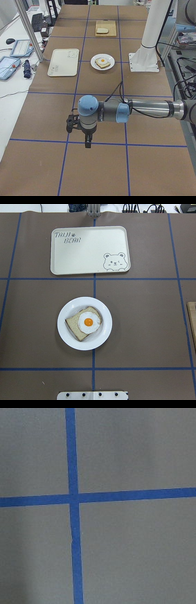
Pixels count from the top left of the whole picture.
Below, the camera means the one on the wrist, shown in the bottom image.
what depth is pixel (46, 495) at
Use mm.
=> Estimated at 331mm.
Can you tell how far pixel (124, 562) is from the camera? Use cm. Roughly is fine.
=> 34cm.
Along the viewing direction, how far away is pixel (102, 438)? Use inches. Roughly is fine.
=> Approximately 13in.
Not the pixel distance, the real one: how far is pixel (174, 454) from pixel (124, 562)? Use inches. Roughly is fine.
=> They're about 5in apart.
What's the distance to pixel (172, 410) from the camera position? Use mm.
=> The depth is 345mm.
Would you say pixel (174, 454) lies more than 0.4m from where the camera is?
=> No
